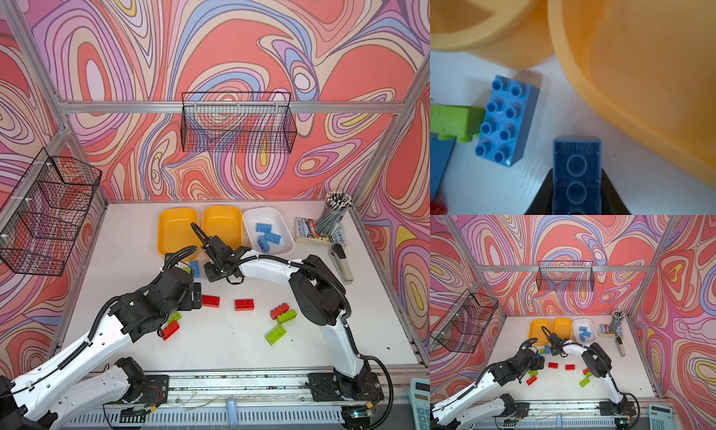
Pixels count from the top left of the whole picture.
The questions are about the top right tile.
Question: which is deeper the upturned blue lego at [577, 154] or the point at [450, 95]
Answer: the point at [450, 95]

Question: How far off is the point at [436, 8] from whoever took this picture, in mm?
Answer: 123 mm

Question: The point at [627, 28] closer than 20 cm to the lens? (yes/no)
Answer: yes

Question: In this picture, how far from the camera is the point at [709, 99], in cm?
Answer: 9.4 cm

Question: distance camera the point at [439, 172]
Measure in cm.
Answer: 11.3 cm

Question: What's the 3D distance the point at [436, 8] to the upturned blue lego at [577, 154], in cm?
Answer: 19.2 cm

